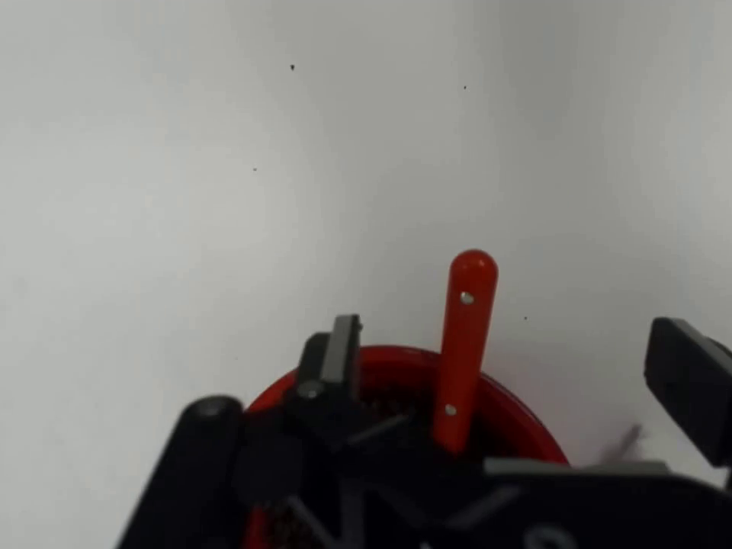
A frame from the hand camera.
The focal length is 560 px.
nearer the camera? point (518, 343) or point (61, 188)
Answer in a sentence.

That would be point (518, 343).

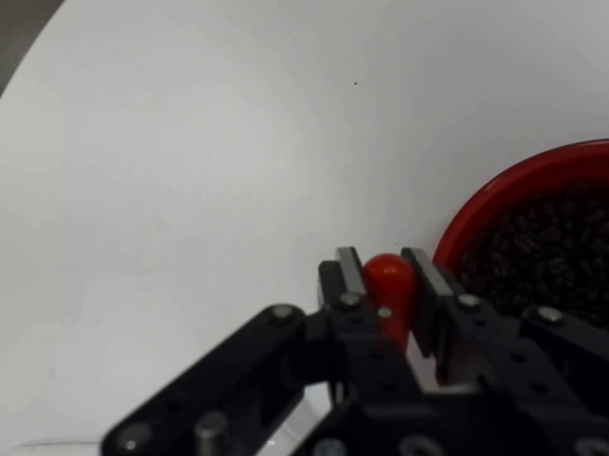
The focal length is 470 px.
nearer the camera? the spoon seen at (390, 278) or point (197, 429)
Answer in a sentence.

That would be point (197, 429).

